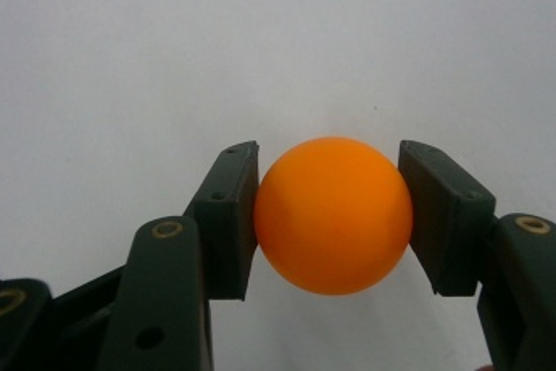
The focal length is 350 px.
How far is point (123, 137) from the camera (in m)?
0.162
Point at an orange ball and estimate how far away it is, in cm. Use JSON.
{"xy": [334, 216], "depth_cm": 8.7}
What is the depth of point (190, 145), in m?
0.158
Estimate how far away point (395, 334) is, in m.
0.140
